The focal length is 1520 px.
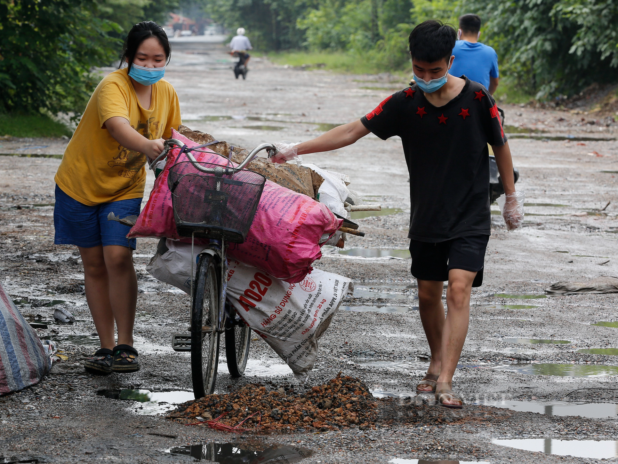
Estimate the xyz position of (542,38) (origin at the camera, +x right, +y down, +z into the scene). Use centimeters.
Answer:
(640, -530, 4160)

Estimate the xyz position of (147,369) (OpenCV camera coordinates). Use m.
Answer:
(-0.88, 0.75, 8.26)

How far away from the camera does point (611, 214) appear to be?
17.6m

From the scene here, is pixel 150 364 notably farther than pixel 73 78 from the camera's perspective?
No

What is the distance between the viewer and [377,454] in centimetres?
601

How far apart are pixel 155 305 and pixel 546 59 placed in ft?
111

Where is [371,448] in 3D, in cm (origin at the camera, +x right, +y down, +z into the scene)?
(25, 87, 614)

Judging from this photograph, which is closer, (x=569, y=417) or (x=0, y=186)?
(x=569, y=417)

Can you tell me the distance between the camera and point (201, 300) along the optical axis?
266 inches

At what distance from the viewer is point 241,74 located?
197 ft

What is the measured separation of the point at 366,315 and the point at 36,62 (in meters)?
17.3

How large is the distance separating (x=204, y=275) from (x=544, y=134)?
26.0m

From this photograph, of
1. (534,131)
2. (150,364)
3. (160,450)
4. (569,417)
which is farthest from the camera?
(534,131)

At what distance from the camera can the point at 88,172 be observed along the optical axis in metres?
7.91

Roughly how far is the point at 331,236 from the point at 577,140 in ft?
76.3

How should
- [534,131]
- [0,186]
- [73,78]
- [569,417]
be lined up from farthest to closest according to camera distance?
1. [534,131]
2. [73,78]
3. [0,186]
4. [569,417]

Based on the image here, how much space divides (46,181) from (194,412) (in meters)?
12.9

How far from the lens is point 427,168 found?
7.61 metres

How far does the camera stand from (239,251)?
284 inches

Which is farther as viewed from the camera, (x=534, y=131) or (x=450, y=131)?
(x=534, y=131)

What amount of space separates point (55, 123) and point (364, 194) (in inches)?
423

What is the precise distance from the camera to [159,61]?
7.79 m

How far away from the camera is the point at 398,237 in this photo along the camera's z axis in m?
15.0
